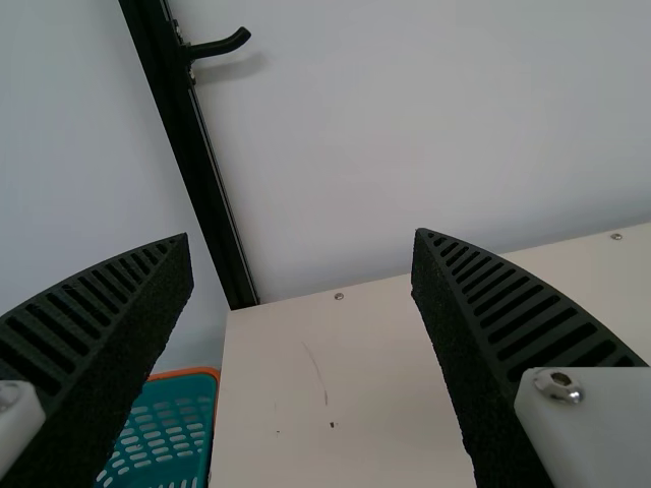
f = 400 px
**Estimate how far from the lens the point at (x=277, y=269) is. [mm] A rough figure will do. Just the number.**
624

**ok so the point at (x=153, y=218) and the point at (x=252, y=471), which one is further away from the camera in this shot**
point at (x=153, y=218)

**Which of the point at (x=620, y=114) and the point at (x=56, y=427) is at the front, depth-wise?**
point at (x=56, y=427)

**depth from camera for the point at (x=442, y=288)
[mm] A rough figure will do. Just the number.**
106

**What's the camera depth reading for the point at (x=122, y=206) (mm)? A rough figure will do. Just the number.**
542

